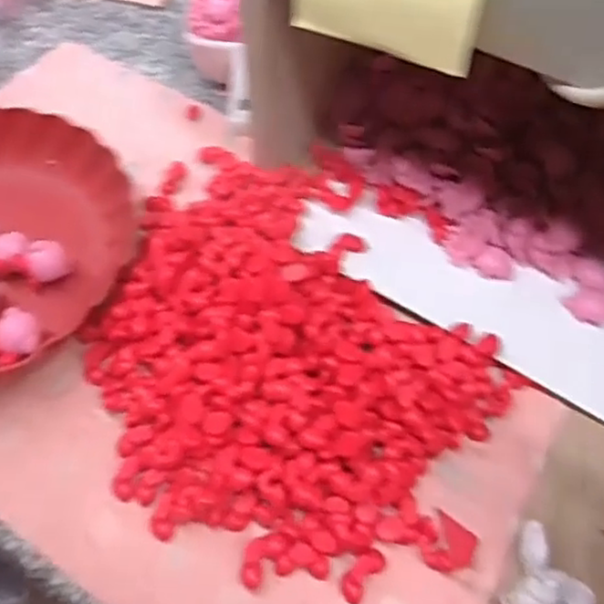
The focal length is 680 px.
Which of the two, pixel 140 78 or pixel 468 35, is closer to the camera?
pixel 468 35

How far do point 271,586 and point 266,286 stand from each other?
172 mm

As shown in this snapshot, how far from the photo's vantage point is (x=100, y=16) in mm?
681

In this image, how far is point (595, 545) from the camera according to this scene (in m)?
0.43

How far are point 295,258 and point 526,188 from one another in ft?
0.62

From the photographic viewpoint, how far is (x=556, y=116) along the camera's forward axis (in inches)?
21.89

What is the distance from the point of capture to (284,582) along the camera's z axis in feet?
1.39

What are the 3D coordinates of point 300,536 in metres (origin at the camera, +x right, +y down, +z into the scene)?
(0.000, 0.131, 0.423)

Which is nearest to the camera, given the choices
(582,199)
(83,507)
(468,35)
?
(468,35)

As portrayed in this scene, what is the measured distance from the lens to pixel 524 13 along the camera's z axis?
0.32m

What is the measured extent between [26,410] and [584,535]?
365mm

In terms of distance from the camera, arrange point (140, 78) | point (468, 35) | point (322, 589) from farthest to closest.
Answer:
point (140, 78) → point (322, 589) → point (468, 35)

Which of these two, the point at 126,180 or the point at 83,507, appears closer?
the point at 83,507

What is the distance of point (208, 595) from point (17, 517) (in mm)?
137

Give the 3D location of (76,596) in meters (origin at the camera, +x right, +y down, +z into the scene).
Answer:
(-0.127, 0.162, 0.424)

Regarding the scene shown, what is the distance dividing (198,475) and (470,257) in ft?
0.78

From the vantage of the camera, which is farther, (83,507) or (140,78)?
(140,78)

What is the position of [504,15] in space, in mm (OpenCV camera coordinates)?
(104, -147, 326)

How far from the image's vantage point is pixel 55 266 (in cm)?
50.3

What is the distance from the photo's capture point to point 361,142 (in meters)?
0.54

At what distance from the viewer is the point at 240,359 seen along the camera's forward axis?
45.2cm

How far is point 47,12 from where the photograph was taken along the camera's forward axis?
67.6cm

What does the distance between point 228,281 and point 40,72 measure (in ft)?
1.11
